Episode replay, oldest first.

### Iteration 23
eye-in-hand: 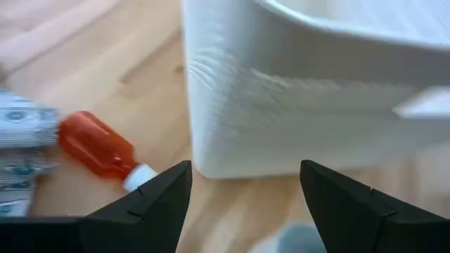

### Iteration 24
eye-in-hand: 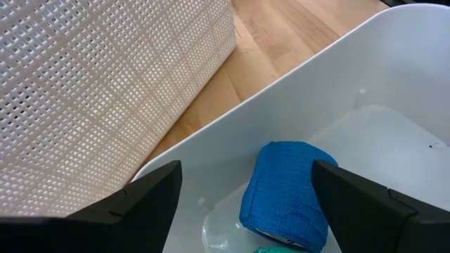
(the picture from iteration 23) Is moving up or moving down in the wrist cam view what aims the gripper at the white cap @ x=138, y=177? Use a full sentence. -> For the jaws to point directly at the white cap @ x=138, y=177, the camera frame direction is down.
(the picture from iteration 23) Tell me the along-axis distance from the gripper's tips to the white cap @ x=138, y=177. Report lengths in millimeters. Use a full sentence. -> The fingertips would come level with the white cap @ x=138, y=177 after a forward move of 88 mm.
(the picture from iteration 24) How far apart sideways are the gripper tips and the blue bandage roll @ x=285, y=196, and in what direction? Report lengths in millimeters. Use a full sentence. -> The left/right gap between the gripper fingers and the blue bandage roll @ x=285, y=196 measures 22 mm right.
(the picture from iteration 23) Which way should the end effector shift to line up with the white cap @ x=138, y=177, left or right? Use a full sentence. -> To grasp the white cap @ x=138, y=177, the jaws have to slide left.
